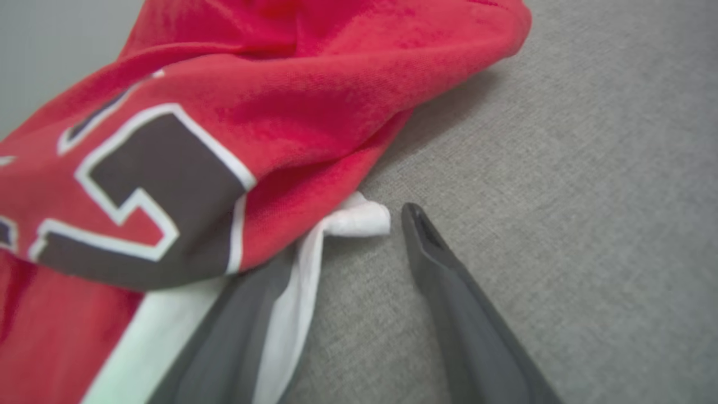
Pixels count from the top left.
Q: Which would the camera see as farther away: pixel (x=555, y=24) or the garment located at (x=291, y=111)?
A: Pixel (x=555, y=24).
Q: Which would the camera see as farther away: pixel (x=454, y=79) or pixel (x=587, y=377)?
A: Pixel (x=454, y=79).
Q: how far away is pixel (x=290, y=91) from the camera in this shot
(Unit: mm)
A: 78 millimetres.
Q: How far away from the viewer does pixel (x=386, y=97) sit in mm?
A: 89 millimetres.
